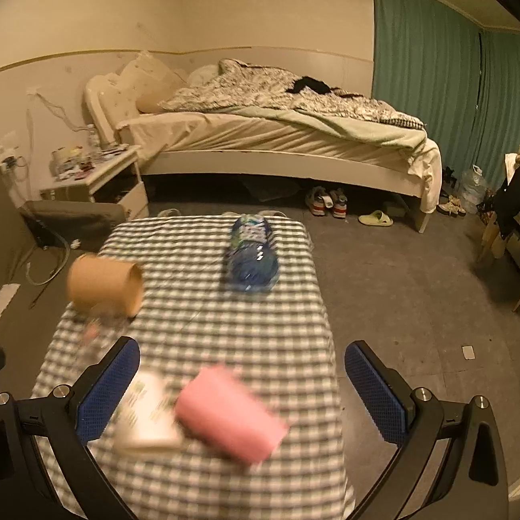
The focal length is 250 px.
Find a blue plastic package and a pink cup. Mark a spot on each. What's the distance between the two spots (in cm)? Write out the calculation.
Blue plastic package: at (252, 252), depth ~ 32.7 cm
Pink cup: at (230, 412), depth ~ 18.5 cm
Offset in the image plane ~ 14.6 cm
Depth offset = 32.7 - 18.5 = 14.2 cm
Distance = sqrt(offset in the image plane**2 + depth offset**2) = sqrt(14.6**2 + 14.2**2) = 20.4 cm
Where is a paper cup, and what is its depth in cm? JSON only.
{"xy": [106, 286], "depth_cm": 27.5}
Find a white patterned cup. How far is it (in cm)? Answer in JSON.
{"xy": [148, 412], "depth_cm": 17.9}
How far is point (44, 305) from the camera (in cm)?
57.8
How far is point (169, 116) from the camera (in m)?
1.186
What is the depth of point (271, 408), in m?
0.234
